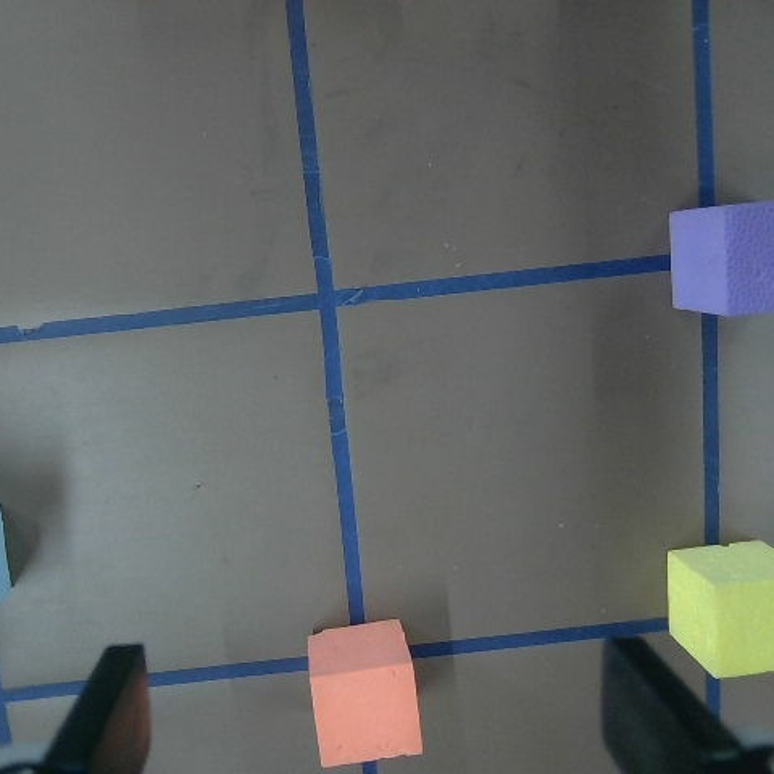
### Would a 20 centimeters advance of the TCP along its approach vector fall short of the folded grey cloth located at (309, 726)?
No folded grey cloth visible

### Give a pixel on a yellow foam cube, and its distance along the optical axis in centimeters.
(739, 607), 43.4 centimeters

